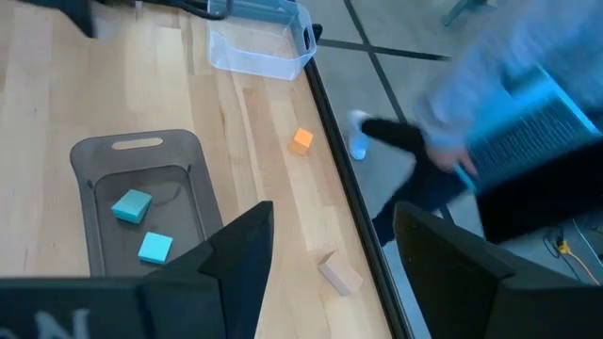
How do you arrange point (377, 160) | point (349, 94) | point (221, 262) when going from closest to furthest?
point (221, 262), point (377, 160), point (349, 94)

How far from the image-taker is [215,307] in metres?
0.061

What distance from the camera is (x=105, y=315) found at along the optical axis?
3.5cm

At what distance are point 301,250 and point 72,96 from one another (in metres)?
0.409

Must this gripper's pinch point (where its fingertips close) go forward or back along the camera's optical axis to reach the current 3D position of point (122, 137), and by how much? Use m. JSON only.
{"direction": "forward", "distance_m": 0.255}

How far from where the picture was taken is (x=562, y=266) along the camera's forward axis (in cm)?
210.3

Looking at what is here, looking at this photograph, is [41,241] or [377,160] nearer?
[41,241]

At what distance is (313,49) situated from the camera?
23.06 inches

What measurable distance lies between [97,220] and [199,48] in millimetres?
353

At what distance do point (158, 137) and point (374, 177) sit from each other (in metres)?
1.490

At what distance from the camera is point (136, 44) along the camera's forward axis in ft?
1.706

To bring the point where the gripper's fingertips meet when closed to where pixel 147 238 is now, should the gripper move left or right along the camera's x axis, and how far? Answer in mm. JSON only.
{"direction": "left", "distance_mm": 196}

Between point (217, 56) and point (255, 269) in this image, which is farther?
point (217, 56)

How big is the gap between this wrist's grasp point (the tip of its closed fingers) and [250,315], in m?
0.042

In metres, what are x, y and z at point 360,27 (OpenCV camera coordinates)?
(0.465, -1.104, 2.392)

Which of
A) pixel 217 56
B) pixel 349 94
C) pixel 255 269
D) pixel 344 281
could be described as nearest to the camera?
pixel 255 269

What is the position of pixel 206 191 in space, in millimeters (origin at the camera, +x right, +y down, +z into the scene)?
(-138, 35, 445)

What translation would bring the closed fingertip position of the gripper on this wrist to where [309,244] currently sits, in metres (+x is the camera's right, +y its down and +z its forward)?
(0.002, 0.102, 0.371)

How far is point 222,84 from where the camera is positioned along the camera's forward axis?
555 mm

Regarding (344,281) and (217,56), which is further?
(217,56)

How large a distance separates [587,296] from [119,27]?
651 millimetres

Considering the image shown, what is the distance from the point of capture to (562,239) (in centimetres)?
222.7

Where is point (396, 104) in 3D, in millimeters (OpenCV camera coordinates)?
(669, -450, 2146)

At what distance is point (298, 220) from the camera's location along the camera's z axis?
0.492 m

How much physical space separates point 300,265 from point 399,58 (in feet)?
7.668

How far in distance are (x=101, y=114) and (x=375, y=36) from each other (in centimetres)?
237.8

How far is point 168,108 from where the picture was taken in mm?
490
